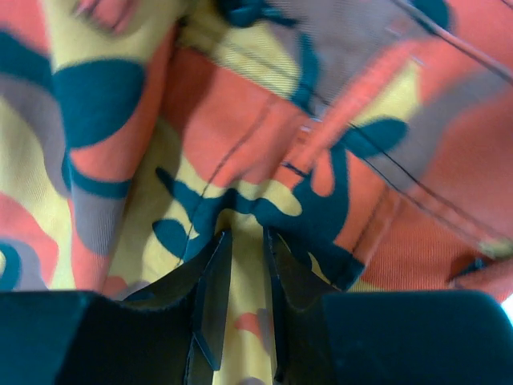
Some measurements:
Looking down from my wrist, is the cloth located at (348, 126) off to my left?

No.

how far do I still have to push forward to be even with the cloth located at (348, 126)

Roughly 1.2 cm.

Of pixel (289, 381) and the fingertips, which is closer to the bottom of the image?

Pixel (289, 381).

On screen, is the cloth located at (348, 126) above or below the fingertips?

Above.

